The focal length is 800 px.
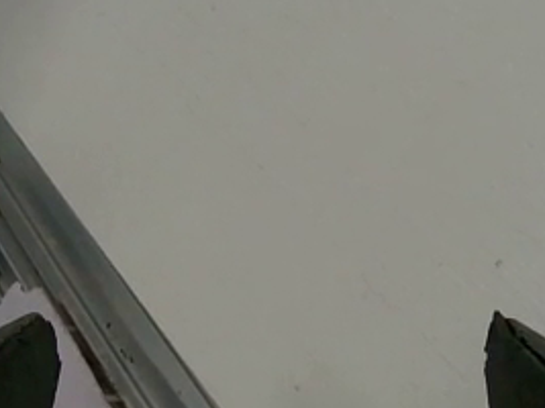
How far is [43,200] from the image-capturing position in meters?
0.458

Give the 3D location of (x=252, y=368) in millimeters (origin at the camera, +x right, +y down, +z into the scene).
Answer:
(-9, 74, 356)

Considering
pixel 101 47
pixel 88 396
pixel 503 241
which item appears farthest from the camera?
pixel 101 47

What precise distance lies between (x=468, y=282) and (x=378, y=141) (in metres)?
0.073

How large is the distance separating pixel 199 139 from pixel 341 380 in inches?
5.54

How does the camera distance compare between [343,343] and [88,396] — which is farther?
[88,396]

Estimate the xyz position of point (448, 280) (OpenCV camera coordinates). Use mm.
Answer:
(69, 30, 310)

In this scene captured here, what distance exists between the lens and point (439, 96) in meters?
0.326

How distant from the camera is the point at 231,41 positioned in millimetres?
396

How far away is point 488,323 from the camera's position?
29.8cm

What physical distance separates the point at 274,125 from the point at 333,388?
123 mm

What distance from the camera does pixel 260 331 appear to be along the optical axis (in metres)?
0.357

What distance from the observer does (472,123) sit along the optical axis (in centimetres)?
31.6

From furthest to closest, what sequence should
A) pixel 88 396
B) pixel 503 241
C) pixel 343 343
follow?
pixel 88 396 → pixel 343 343 → pixel 503 241

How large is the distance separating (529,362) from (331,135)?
0.787ft

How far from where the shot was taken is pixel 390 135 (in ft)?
1.103

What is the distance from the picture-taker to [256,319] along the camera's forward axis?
35.9 cm

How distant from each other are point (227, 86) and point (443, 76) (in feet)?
0.370

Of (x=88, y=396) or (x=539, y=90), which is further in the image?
(x=88, y=396)

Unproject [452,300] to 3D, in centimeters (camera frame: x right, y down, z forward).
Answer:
(7.0, 3.8, 30.8)

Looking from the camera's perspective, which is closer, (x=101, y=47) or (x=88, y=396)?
(x=88, y=396)

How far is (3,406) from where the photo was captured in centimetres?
12.2

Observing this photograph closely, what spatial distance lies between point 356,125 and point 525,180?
80 millimetres
